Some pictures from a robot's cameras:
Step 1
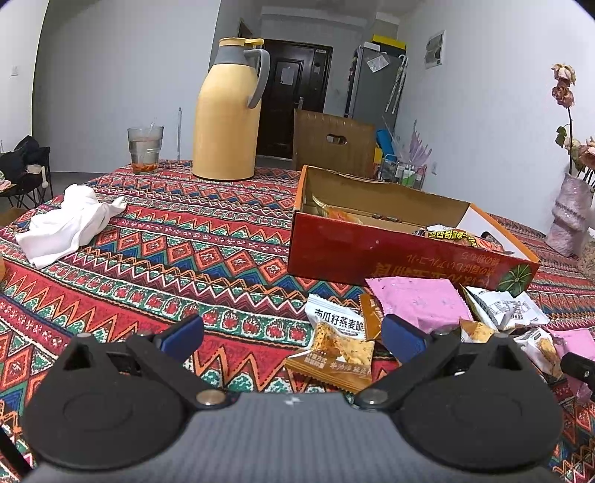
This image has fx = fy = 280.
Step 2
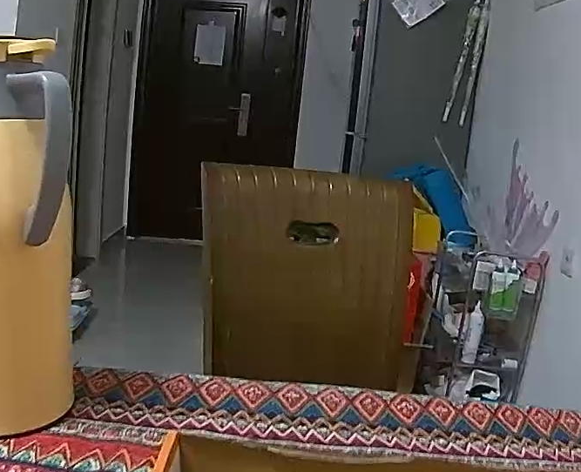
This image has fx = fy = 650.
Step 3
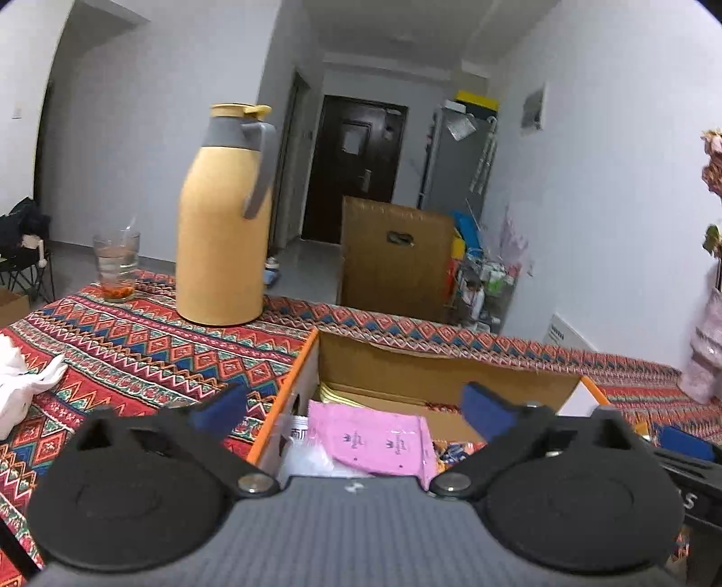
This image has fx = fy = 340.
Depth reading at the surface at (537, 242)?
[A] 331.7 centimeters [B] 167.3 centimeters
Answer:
B
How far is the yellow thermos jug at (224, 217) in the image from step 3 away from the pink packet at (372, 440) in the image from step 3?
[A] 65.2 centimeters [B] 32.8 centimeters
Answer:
B
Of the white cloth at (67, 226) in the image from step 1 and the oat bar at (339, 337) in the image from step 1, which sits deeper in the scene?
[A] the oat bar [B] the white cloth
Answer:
B
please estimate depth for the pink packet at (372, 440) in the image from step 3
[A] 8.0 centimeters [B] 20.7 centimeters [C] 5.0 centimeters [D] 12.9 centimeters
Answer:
B
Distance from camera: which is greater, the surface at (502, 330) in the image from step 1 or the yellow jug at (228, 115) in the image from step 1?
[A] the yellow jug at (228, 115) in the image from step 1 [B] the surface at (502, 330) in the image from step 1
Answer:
A
